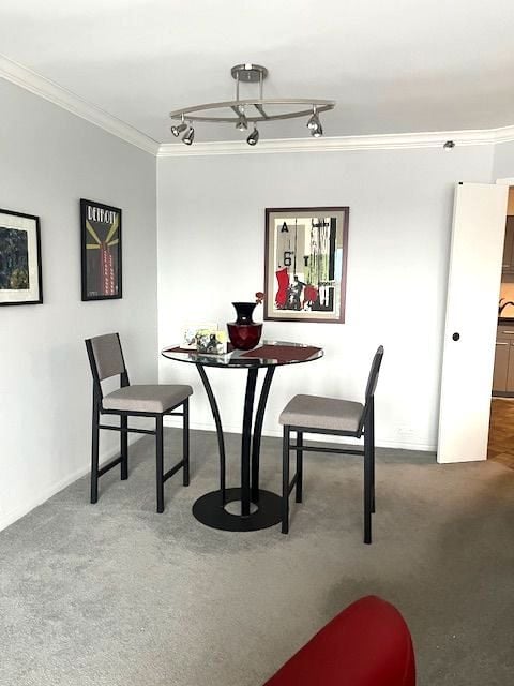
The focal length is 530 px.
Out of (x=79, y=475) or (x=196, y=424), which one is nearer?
(x=79, y=475)

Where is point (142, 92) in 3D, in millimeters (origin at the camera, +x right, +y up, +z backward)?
(-661, 1450, -3068)

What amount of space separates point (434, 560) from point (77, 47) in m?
2.94

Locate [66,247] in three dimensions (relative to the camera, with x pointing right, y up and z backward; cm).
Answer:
(-115, 58, -321)

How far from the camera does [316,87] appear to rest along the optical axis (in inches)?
117

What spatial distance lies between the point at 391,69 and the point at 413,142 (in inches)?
50.2

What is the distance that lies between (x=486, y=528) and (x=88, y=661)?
2.08 metres

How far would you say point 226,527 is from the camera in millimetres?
2799

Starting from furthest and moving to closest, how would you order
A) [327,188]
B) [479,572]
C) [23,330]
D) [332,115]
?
1. [327,188]
2. [332,115]
3. [23,330]
4. [479,572]

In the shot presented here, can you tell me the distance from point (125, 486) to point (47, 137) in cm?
212

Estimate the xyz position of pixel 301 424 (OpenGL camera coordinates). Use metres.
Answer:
(0.23, -0.42, -2.70)

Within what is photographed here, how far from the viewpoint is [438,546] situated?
2646 millimetres

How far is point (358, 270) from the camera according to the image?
411 cm

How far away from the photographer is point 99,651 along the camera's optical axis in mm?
1892

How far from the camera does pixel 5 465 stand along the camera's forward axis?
2789mm

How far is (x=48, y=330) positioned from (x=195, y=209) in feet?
5.84

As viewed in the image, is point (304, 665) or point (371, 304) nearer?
point (304, 665)

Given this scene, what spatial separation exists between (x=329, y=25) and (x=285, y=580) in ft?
7.90

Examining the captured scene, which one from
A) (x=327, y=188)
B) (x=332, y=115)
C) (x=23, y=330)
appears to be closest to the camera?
(x=23, y=330)

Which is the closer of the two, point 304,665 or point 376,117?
point 304,665

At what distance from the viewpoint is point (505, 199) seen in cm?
363

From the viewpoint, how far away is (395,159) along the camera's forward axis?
395cm

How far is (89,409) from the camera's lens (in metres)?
3.52
